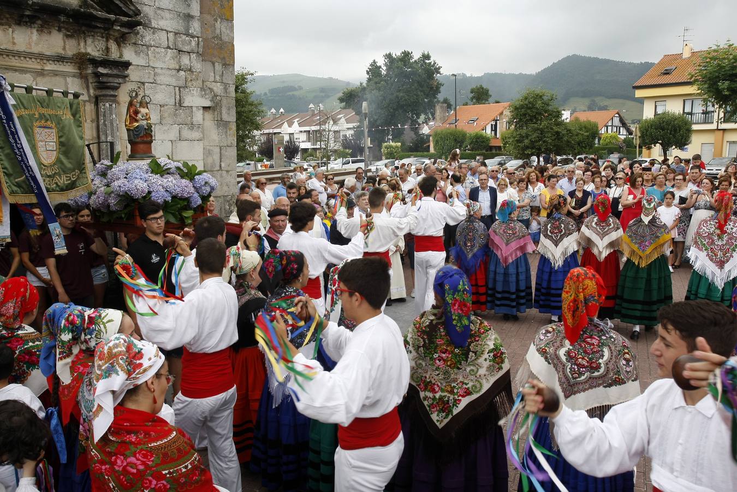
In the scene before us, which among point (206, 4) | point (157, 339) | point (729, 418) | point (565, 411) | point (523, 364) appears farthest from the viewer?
point (206, 4)

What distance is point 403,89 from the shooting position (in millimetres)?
74000

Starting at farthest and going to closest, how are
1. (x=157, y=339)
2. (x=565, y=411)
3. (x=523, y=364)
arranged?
(x=523, y=364) > (x=157, y=339) > (x=565, y=411)

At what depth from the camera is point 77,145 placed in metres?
6.67

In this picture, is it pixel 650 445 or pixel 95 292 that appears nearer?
pixel 650 445

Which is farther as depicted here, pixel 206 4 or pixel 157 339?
pixel 206 4

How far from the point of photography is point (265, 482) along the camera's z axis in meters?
4.45

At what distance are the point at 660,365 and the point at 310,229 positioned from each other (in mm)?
4097

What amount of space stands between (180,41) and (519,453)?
8301 mm

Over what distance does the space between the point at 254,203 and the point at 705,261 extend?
588cm

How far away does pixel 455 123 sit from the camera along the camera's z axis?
66.9 m

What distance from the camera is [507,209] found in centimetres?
852

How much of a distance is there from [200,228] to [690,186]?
1094cm

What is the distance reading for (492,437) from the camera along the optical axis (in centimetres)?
376

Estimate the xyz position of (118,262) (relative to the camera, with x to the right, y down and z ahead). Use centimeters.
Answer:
(-156, 10, 353)

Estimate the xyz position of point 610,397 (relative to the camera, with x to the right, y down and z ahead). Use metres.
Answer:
(1.57, 0.98, 3.66)

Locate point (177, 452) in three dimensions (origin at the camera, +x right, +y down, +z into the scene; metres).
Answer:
(-0.90, 0.97, 2.66)

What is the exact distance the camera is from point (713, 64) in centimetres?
2448

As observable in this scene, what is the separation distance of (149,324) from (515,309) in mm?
6383

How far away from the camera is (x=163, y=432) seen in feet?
8.75

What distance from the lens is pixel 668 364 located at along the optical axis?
242cm

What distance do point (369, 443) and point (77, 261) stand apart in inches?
191
